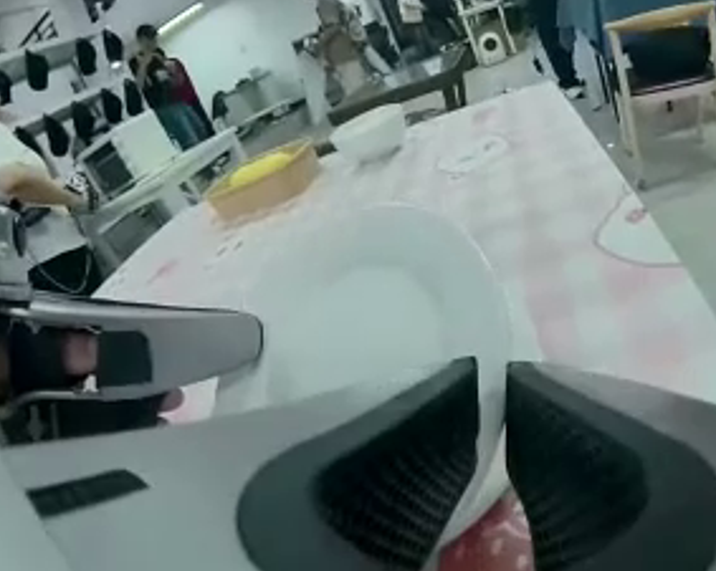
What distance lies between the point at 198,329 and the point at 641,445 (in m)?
0.164

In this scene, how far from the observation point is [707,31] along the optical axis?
70.9 cm

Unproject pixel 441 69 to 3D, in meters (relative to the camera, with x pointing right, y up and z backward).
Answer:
(0.316, 0.911, -1.428)

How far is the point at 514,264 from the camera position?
215mm

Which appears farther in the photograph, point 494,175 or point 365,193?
point 365,193

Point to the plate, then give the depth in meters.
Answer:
[335, 306], 0.174 meters

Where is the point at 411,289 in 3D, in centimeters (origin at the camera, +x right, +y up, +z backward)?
(2.0, -0.2, -15.3)

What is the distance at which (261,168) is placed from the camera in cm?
53.0

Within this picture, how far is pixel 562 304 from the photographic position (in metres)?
0.175

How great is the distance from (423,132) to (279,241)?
0.787ft

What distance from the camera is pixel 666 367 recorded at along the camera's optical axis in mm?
122

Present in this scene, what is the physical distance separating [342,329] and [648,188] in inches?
61.92

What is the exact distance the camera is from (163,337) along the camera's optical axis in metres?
0.162

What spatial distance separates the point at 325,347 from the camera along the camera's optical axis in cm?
17.4

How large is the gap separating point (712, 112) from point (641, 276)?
207.3cm

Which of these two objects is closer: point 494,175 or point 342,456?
point 342,456

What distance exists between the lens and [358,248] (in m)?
0.167
